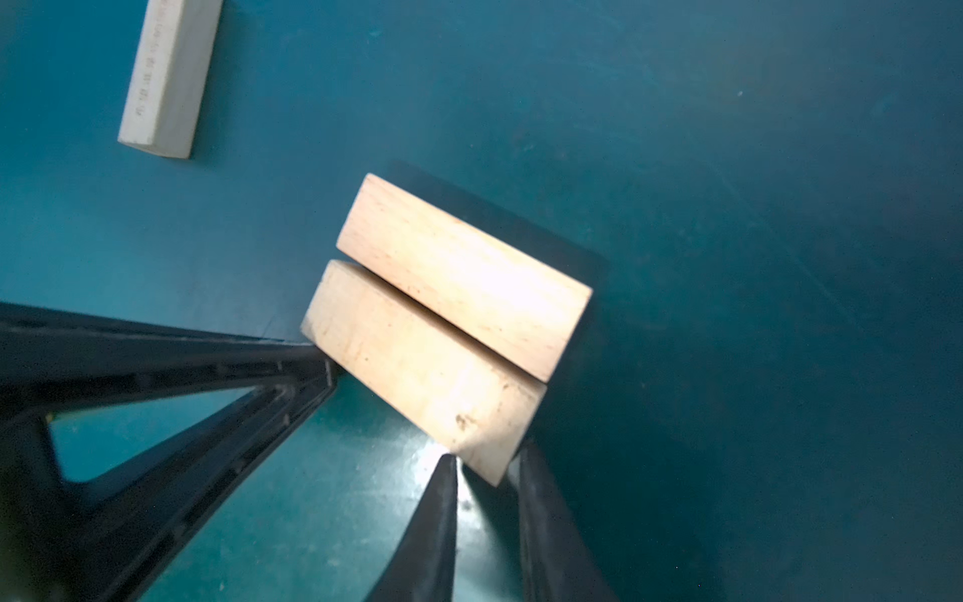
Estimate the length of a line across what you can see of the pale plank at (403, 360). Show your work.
Actual span: about 7.3 cm
Edge pixels: (311, 301), (522, 436)
Apparent span = sqrt((522 - 311)^2 + (436 - 301)^2) = 250 px
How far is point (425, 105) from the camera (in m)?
0.120
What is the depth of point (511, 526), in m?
0.097
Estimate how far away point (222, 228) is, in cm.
14.7
